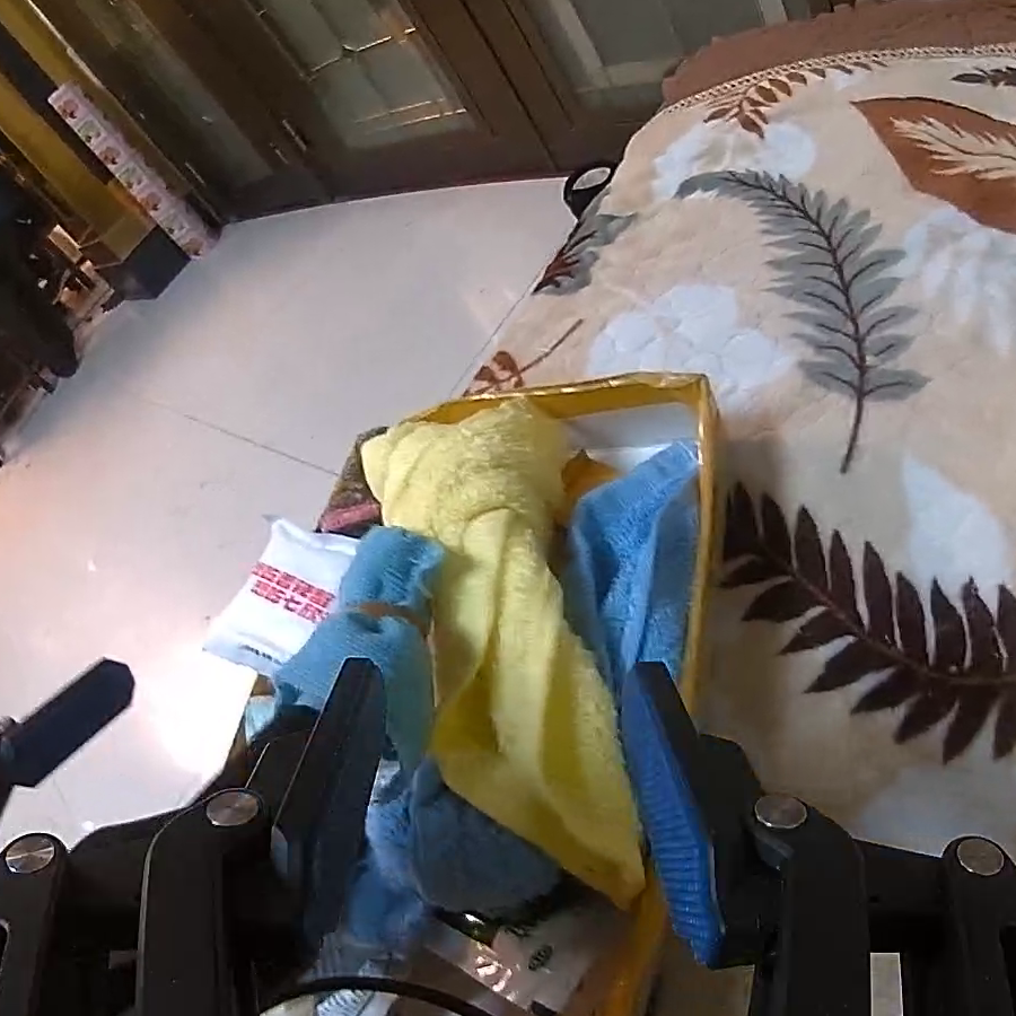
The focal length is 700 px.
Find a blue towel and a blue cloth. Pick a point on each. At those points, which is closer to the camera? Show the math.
Blue towel: pixel (437, 849), depth: about 17.9 cm
Blue cloth: pixel (631, 537), depth: about 23.0 cm
Comparison: 17.9 < 23.0
Closer to the camera: blue towel
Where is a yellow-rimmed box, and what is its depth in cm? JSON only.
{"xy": [631, 415], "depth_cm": 28.6}
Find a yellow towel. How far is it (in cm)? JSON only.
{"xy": [524, 721], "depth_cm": 18.2}
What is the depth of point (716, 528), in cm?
23.7
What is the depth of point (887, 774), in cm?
19.1
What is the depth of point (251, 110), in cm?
171.1
